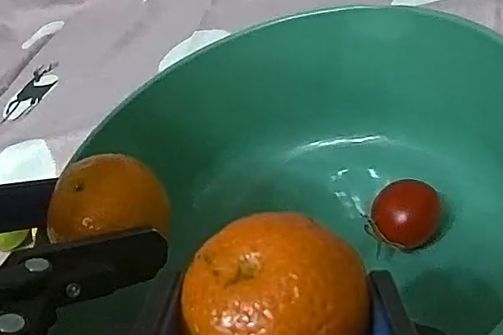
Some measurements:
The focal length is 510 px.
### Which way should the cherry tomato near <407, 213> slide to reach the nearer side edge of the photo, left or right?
right

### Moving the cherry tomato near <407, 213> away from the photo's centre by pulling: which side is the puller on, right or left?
right

